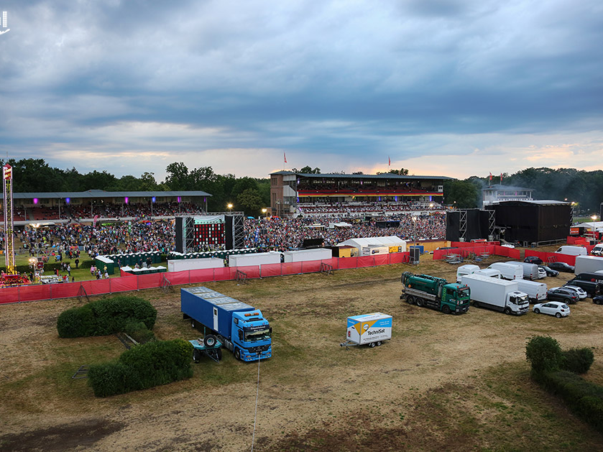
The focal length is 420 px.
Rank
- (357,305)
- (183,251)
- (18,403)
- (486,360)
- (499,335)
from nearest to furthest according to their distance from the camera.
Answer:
1. (18,403)
2. (486,360)
3. (499,335)
4. (357,305)
5. (183,251)

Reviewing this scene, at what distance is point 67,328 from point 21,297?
9.94 meters

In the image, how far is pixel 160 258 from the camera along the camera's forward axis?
4782cm

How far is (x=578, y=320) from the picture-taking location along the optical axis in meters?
26.4

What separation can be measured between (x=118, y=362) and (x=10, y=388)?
438 centimetres

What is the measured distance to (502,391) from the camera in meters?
16.6

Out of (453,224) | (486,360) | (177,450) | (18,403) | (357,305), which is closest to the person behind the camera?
(177,450)

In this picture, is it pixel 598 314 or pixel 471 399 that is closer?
pixel 471 399

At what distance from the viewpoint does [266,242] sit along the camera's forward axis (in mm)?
57730

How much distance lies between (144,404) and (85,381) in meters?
3.66

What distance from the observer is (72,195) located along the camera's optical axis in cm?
7506

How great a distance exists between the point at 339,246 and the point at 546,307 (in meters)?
26.7

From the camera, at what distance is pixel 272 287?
35.6 metres

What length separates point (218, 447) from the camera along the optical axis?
12.6 m

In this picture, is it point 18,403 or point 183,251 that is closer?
point 18,403

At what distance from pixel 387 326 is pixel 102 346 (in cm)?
1465

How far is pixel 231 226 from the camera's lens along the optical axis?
48.7 metres

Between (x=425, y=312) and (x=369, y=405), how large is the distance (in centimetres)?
1418

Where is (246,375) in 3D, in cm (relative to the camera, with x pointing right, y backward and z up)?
(-233, -1808, -639)

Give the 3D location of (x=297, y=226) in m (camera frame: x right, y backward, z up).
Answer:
(-0.59, -71.96, -0.03)

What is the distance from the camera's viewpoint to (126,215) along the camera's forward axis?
7670cm

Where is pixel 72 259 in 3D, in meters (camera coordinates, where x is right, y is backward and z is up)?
(-25.36, -47.29, -3.76)

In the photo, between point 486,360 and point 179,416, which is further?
point 486,360
